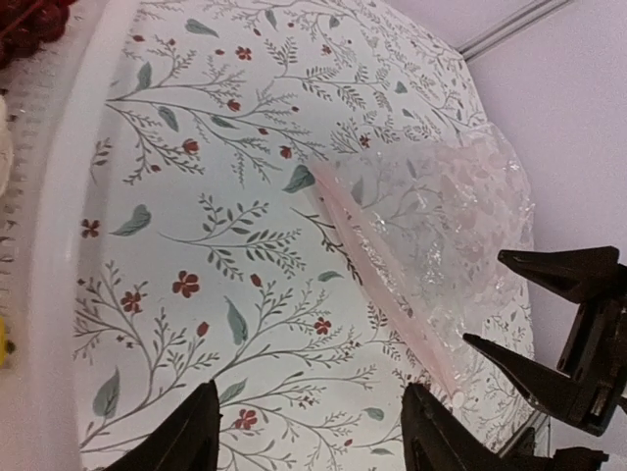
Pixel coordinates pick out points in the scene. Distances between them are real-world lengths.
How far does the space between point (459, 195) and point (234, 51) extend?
12.63 inches

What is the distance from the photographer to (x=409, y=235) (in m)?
0.32

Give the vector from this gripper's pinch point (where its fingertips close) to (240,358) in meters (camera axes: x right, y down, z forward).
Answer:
(-0.045, 0.030, 0.107)

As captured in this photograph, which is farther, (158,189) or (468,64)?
(468,64)

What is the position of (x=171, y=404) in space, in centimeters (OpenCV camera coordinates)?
(-8.2, 10.3, 16.9)

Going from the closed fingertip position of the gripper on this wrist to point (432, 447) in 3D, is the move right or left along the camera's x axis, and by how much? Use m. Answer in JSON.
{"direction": "right", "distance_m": 0.030}

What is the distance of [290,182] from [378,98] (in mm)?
176

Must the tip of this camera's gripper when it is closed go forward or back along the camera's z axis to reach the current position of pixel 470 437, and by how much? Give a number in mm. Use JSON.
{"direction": "back", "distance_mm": 32}

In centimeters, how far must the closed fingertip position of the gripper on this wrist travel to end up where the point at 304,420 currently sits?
14.6

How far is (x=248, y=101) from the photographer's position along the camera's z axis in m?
0.25

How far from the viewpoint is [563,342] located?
0.46 m

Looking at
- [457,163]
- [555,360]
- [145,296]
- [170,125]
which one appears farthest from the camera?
[555,360]

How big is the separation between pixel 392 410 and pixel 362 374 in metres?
0.05

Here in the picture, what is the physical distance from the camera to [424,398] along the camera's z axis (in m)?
0.08

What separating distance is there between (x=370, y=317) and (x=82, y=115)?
0.871 feet

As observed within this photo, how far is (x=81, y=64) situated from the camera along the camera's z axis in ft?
0.58

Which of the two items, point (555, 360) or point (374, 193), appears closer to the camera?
point (374, 193)

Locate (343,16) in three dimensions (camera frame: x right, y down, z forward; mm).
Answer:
(42, -275, 368)

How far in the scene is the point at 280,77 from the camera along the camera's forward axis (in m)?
0.28

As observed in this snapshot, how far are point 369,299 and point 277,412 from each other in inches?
4.72

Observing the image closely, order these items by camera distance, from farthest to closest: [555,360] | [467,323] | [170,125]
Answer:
[555,360] > [467,323] > [170,125]

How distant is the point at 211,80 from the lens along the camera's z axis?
0.24 m

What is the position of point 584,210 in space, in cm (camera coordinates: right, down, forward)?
(47.5, -3.6, 44.5)

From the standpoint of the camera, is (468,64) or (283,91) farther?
(468,64)

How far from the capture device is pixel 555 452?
0.30 metres

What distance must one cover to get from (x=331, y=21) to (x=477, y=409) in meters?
0.50

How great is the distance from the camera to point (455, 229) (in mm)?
379
